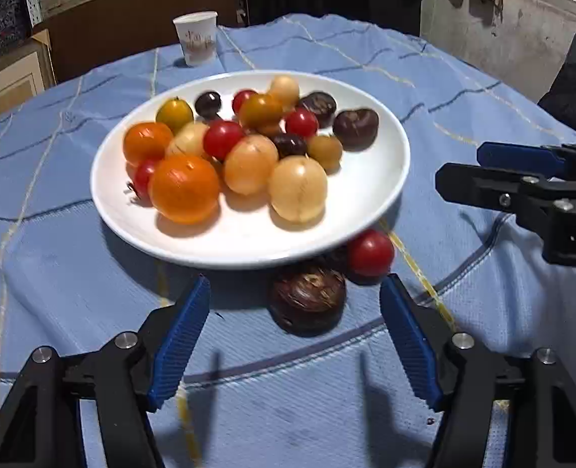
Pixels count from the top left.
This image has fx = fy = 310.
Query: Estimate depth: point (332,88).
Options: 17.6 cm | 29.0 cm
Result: 29.0 cm
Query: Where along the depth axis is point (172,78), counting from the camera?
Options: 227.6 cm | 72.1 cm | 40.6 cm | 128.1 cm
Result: 40.6 cm
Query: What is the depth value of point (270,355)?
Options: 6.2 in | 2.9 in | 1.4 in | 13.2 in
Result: 6.2 in
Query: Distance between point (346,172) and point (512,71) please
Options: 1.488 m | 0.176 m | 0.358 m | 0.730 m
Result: 1.488 m
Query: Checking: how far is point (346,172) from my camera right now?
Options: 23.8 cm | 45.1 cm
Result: 23.8 cm
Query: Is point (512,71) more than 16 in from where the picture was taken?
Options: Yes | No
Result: Yes
